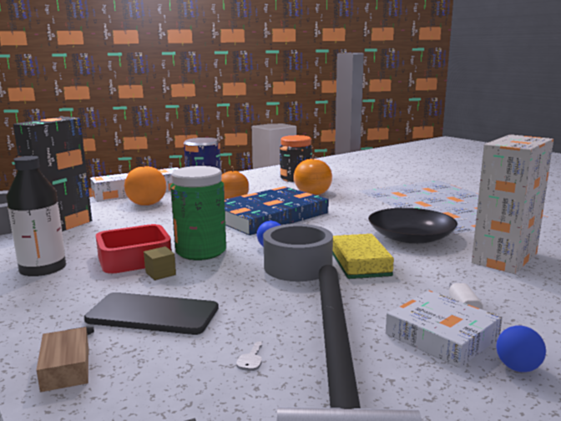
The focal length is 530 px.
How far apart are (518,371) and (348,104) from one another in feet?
5.97

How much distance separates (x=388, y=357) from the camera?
533 millimetres

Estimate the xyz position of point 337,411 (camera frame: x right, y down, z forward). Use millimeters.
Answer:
(44, 156, 415)

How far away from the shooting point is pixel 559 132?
147.8 centimetres

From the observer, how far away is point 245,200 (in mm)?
975

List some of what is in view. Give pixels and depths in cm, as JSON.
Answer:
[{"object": "ball", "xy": [521, 348], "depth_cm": 48.8}, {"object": "key", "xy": [250, 359], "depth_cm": 52.4}, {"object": "book", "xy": [272, 208], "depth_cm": 92.4}]

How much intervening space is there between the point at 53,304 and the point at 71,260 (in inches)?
5.63

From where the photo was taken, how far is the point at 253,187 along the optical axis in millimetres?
1167

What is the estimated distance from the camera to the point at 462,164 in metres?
1.36

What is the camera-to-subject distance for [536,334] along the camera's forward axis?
0.50m

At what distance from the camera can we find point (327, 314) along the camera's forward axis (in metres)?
0.57

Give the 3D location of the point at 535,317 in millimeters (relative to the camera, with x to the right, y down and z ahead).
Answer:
(289, 121, 609)

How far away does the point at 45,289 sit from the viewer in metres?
0.69

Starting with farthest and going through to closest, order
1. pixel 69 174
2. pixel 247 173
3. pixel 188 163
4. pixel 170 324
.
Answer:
pixel 247 173 > pixel 188 163 > pixel 69 174 > pixel 170 324

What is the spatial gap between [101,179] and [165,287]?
47.8 cm

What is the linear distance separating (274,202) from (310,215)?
68 millimetres

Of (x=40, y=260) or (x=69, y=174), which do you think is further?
(x=69, y=174)

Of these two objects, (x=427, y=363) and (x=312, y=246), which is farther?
(x=312, y=246)
